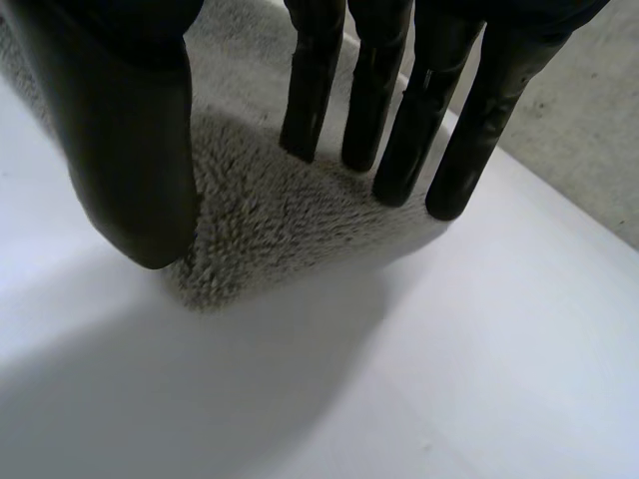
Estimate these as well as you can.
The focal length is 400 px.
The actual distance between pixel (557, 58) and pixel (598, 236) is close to 0.246 meters.
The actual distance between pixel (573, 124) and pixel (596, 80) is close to 0.058 meters.
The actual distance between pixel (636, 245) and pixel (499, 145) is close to 0.230 meters.
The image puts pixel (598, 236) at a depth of 0.518 meters.
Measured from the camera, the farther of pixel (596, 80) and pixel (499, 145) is pixel (499, 145).
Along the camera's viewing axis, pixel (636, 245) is 0.535 meters out.
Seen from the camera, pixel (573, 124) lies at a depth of 0.538 meters.
